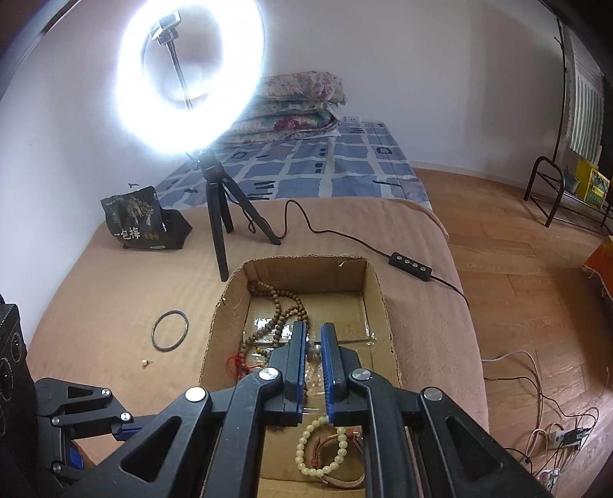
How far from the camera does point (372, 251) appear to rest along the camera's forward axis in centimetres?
38.0

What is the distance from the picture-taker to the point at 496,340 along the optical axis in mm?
526

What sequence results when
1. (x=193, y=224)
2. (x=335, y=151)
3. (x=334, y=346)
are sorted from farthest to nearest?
(x=335, y=151)
(x=193, y=224)
(x=334, y=346)

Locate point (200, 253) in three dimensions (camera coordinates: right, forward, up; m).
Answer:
(-0.210, 0.424, 0.024)

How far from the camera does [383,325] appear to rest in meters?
0.224

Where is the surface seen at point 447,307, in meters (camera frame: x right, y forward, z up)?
(0.200, 0.293, -0.060)

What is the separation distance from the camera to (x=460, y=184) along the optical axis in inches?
47.90

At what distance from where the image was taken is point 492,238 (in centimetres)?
85.1

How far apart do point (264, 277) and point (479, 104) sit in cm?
170.4

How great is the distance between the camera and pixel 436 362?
23.9cm

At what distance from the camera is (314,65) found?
3.350ft

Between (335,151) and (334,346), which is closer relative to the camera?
(334,346)

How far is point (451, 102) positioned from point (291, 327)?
162.1cm

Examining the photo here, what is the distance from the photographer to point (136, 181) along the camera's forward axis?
716 millimetres

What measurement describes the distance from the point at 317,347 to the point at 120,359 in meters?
0.312

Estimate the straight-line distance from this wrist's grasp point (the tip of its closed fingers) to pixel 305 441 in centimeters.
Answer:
14.4

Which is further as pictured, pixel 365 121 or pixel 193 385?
pixel 365 121

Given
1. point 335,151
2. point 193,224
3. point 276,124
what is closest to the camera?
point 193,224

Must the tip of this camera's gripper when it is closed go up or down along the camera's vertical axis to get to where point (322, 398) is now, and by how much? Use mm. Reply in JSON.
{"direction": "down", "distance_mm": 103}

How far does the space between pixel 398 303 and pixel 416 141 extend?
1431mm

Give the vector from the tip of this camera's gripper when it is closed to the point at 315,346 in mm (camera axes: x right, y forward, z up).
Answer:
(7, 136, -58)

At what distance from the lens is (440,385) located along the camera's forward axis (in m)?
0.218

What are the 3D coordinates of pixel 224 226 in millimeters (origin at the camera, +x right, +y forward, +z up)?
(-180, 479, 85)

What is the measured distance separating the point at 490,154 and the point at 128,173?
210.0cm

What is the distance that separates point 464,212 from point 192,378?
1.288m

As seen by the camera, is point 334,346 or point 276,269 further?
point 276,269

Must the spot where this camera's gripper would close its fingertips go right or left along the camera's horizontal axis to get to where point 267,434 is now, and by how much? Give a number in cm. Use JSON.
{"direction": "left", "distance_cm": 4.3}
